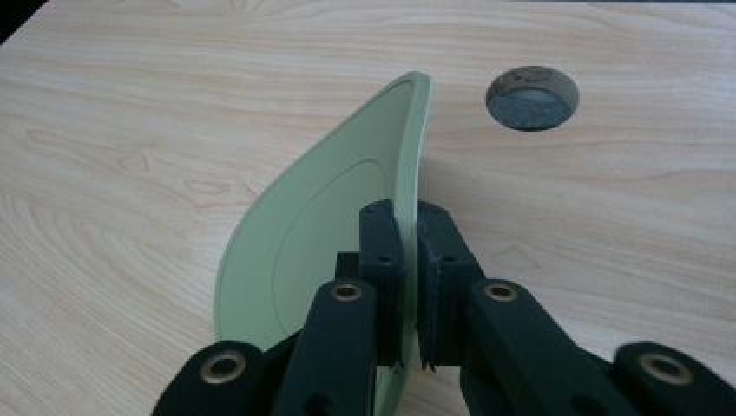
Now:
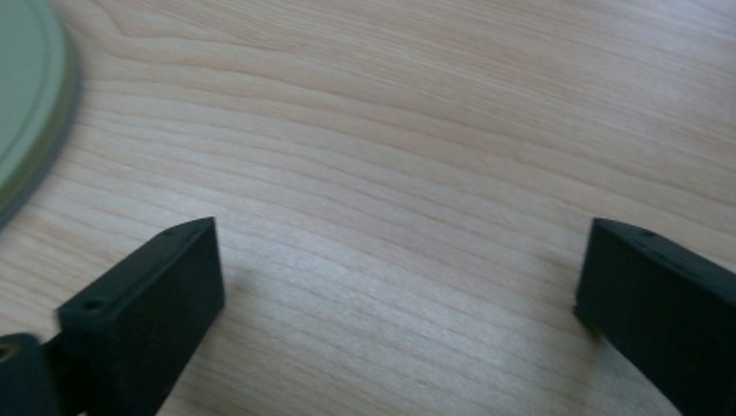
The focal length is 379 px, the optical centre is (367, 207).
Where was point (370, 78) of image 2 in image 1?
out of view
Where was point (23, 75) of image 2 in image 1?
out of view
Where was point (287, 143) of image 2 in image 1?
out of view
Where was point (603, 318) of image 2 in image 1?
on the gripper
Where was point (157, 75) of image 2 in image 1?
out of view
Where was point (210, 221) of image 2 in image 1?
on the gripper
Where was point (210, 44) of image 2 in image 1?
out of view
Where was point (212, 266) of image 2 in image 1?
on the gripper
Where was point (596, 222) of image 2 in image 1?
on the gripper
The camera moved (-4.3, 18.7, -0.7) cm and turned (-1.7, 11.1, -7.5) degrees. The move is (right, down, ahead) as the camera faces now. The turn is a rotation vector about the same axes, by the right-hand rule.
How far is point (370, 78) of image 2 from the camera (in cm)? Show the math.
Same point in image 1: out of view, so can't triangulate
Estimated depth ≈ 13.3 cm
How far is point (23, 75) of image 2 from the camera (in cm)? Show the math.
Same point in image 1: out of view, so can't triangulate
Estimated depth ≈ 12.0 cm
